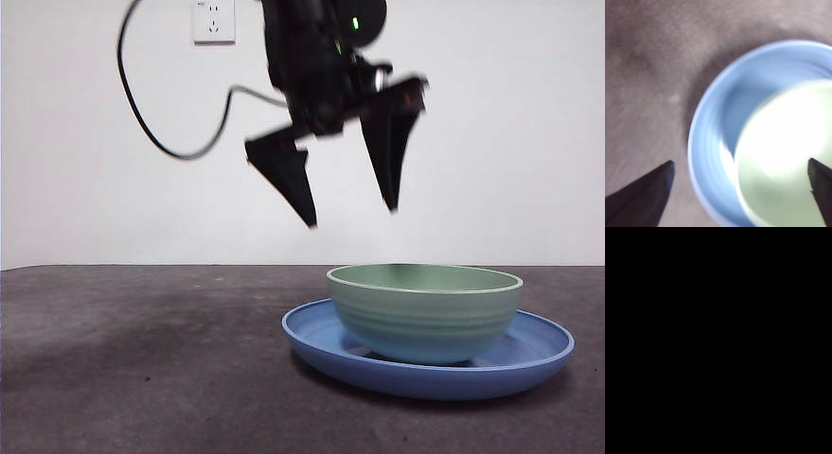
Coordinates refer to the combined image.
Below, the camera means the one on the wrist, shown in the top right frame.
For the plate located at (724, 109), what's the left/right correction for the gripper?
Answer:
left by 17 millimeters
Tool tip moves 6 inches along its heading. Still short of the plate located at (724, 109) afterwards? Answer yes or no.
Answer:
no
